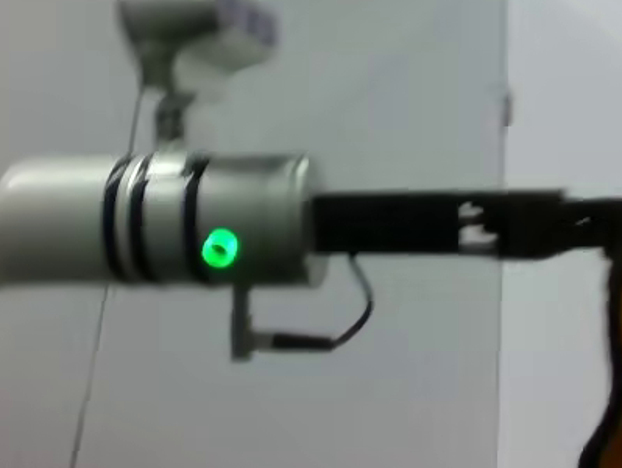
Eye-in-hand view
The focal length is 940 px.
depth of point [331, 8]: 94.4 centimetres.
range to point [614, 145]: 85.6 centimetres.
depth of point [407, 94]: 96.3 centimetres.
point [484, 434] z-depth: 90.3 centimetres.
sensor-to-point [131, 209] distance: 37.3 centimetres.
